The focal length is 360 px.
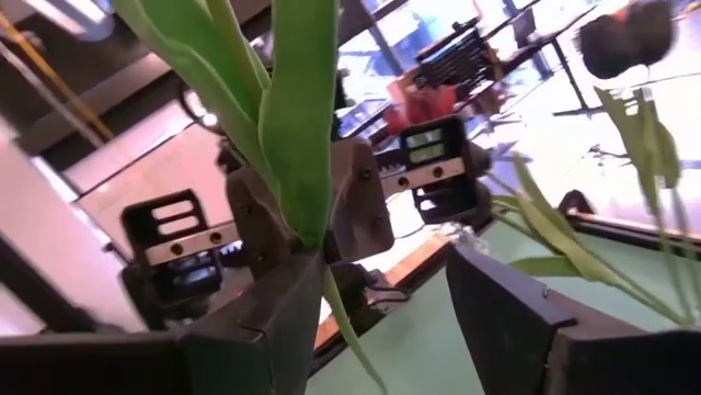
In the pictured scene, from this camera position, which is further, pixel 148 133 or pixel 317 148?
pixel 148 133

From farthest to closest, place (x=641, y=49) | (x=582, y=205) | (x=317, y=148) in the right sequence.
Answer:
(x=582, y=205)
(x=641, y=49)
(x=317, y=148)

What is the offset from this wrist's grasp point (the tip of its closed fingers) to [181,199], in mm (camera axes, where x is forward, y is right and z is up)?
(69, -99, 17)

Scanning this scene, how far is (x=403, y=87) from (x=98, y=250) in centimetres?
284.4

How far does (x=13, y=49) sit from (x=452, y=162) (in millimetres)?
3955

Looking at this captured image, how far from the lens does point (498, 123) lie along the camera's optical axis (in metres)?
3.446

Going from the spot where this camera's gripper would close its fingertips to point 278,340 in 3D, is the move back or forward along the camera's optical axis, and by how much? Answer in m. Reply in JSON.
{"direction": "back", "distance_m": 0.046}

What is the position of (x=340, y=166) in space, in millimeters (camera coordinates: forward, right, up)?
(165, -8, 14)

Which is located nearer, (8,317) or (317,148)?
(317,148)

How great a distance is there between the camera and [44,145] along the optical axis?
2985 millimetres

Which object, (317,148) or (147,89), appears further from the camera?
(147,89)

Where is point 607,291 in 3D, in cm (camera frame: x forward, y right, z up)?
(45.7, 32.4, -12.2)

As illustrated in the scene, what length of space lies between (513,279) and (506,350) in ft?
0.051

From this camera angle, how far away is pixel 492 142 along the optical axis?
135.78 inches

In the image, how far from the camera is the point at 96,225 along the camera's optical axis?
9.792 ft

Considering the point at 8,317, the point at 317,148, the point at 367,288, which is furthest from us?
the point at 8,317

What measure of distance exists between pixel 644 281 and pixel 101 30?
10.397ft

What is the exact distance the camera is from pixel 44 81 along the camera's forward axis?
2884 mm

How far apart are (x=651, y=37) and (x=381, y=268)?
2.267 ft

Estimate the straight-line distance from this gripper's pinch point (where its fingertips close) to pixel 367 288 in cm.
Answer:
68.8

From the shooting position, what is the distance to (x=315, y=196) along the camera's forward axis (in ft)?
0.318

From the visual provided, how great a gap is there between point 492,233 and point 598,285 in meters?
0.256

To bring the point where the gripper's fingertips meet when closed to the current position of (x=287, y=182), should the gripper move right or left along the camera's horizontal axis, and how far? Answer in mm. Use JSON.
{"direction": "left", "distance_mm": 29}

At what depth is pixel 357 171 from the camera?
16.6 cm

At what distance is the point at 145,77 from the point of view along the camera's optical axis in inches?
121.72

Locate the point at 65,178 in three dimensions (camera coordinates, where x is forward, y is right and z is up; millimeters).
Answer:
(3003, -2494, 160)

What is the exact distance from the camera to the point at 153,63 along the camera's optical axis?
3.102 meters
